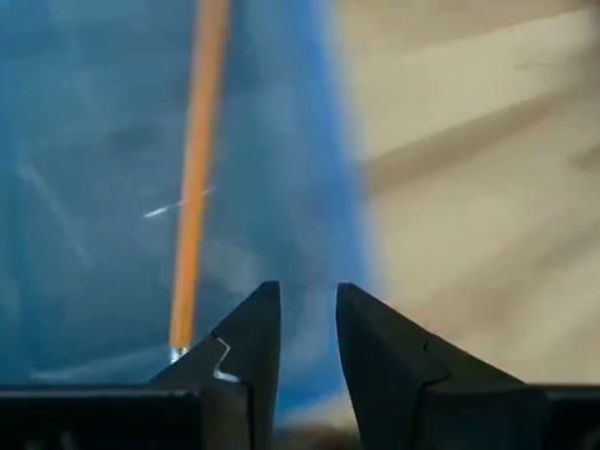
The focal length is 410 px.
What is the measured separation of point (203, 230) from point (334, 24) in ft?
0.386

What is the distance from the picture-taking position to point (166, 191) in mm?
171

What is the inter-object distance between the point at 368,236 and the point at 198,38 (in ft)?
0.395

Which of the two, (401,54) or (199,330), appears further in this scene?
(401,54)

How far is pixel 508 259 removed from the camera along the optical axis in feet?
0.726

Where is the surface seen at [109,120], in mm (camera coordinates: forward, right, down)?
(164, -80, -44)

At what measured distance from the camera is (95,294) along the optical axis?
0.505 feet

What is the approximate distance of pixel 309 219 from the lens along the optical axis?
0.186 m

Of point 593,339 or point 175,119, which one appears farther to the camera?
point 593,339

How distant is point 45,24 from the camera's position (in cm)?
15.6

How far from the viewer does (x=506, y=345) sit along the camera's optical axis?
212 mm

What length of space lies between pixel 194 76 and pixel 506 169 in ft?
0.566

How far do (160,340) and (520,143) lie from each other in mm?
218

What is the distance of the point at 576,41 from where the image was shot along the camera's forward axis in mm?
267

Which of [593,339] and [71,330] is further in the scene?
[593,339]

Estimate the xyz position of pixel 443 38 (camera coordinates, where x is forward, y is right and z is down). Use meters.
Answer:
(0.223, 0.076, -0.100)

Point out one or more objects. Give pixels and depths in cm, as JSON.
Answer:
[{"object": "orange pencil", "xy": [195, 188], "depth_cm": 17.3}]

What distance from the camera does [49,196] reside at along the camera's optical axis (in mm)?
148
